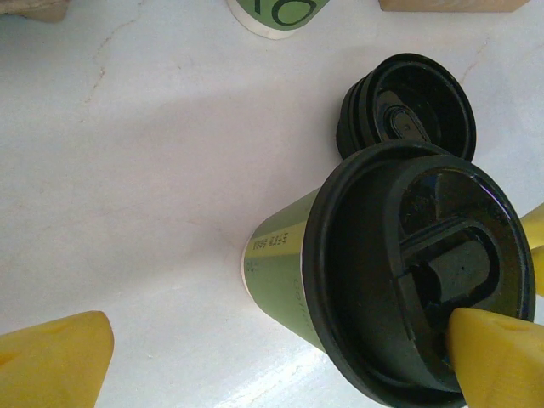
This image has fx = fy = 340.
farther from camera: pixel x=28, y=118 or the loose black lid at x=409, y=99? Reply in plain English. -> Between pixel x=28, y=118 and the loose black lid at x=409, y=99, the more distant from the lens is the loose black lid at x=409, y=99.
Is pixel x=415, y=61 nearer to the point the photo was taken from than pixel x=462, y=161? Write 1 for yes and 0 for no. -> 0
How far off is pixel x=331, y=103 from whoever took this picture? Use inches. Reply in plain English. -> The depth of pixel x=331, y=103 is 10 inches.
